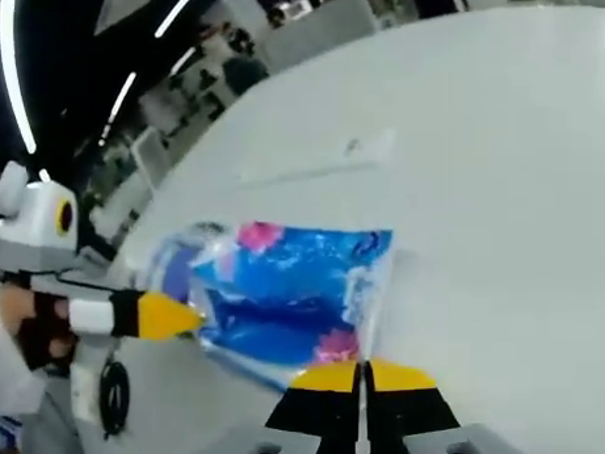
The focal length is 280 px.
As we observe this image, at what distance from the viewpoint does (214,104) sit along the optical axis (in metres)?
4.192

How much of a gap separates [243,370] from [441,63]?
417 millimetres

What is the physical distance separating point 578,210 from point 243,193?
0.343 m

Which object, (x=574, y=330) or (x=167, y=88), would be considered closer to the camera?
(x=574, y=330)

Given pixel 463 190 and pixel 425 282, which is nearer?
pixel 425 282

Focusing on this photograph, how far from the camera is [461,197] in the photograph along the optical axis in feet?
0.528

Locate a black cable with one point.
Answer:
[116, 392]

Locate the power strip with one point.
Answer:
(316,162)

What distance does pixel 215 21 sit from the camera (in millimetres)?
3413

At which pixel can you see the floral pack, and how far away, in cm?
[289, 288], 16.6 cm

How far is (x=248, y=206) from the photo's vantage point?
320 mm

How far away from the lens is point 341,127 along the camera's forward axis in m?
0.315

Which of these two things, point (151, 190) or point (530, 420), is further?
point (151, 190)

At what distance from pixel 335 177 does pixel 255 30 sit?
4592 mm

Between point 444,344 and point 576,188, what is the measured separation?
0.431 ft

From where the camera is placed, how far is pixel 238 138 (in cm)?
55.1

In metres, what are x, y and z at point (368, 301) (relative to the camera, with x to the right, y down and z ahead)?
(0.031, 0.036, 0.127)

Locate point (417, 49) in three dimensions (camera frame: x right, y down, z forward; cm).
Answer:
(18.3, -31.5, 38.1)

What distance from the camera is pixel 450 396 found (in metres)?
0.097

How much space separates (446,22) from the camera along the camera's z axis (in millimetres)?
433

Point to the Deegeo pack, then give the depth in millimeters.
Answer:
(172,252), 343 millimeters
